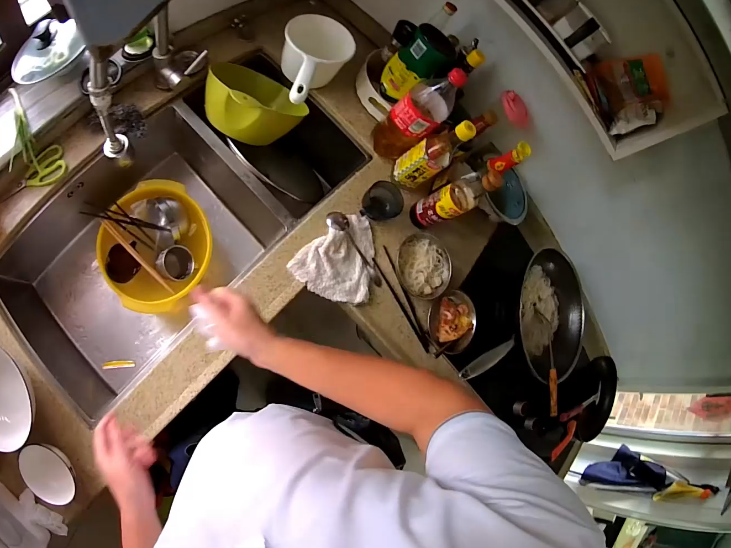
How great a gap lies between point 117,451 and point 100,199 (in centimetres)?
54.9

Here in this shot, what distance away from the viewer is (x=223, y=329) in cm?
39.6

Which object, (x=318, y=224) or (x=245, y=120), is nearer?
(x=245, y=120)

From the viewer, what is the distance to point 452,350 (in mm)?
726

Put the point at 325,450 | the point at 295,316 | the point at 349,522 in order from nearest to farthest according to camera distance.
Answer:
the point at 349,522 < the point at 325,450 < the point at 295,316

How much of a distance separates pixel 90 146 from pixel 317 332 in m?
0.933

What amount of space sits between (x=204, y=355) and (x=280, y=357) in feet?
0.718

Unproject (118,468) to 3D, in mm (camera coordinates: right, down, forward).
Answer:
(-301, 257, 293)

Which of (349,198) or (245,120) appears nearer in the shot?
(245,120)

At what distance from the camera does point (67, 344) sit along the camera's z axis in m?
0.547

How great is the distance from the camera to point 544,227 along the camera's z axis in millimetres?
916

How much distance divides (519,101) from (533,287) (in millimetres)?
444

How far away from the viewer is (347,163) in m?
0.918

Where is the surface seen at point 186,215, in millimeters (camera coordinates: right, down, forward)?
(-375, -123, 640)

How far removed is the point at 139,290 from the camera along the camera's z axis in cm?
59.2

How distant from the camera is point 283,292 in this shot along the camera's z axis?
60.4cm

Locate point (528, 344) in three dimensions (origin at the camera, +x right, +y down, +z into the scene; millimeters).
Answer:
(414, 176, 772)

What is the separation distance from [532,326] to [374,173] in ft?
1.762

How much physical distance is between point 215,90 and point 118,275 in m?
0.430

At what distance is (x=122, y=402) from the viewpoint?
0.444 m

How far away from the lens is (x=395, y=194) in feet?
2.267

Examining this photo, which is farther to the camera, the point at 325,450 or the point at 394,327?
the point at 394,327

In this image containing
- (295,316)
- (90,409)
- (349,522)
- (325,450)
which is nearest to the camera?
(349,522)
